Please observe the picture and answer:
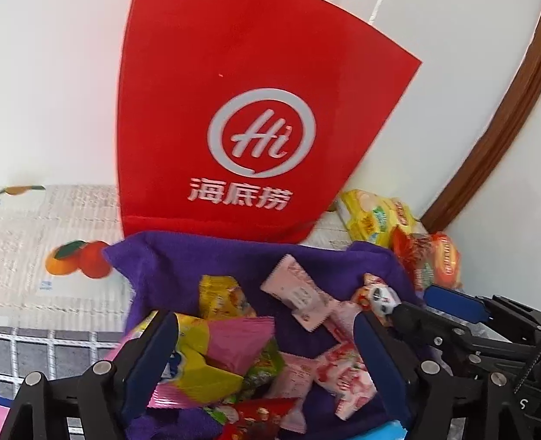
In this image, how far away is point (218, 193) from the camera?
0.786 feet

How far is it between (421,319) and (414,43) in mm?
370

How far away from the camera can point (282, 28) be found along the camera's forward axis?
13.9cm

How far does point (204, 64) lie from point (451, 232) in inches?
27.98

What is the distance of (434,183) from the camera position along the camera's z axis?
0.556 m

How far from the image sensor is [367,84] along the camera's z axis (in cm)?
18.4

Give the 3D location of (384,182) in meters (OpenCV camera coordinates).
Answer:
(0.228, -0.079, 0.496)

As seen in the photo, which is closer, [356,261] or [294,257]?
[294,257]

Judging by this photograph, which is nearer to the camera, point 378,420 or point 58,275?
point 378,420

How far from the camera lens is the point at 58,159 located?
25.7 centimetres

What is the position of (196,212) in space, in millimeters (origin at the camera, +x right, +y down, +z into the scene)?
(-71, -8, 250)

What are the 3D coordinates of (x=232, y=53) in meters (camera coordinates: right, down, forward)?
(-0.023, -0.107, 0.145)

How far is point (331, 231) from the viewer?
0.411m

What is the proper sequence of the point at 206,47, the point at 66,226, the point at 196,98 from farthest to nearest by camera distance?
the point at 66,226 > the point at 196,98 > the point at 206,47

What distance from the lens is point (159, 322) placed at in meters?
0.093

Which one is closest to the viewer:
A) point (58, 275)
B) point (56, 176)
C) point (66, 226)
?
point (58, 275)

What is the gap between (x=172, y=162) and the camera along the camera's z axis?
0.661ft

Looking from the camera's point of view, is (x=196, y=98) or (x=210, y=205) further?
(x=210, y=205)

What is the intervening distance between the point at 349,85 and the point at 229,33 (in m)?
0.098

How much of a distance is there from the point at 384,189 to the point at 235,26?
464 mm

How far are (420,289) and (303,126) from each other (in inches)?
11.61

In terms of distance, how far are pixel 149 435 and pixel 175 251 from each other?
0.561 feet

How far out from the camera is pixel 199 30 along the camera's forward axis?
0.128 m
